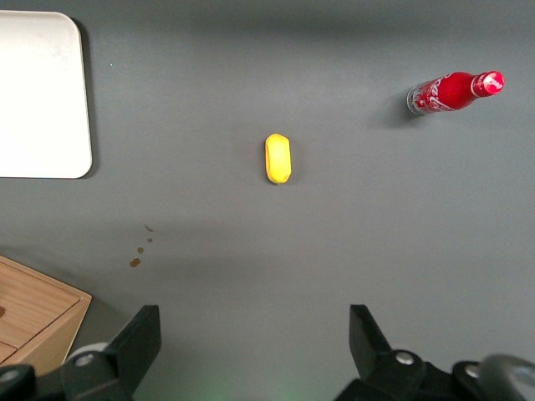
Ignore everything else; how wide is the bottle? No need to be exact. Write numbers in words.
five centimetres

